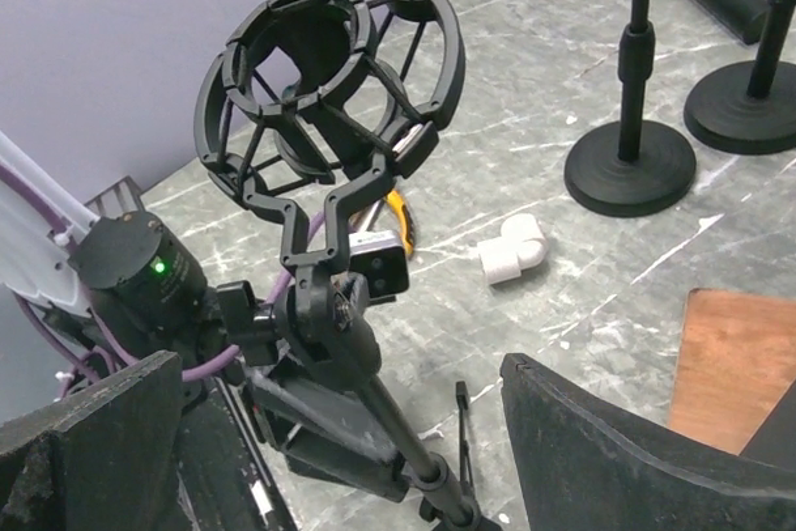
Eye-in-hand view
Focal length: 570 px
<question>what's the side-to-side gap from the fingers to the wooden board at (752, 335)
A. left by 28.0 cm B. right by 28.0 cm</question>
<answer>B</answer>
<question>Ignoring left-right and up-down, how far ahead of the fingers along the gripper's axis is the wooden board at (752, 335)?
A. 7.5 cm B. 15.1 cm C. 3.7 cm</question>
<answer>B</answer>
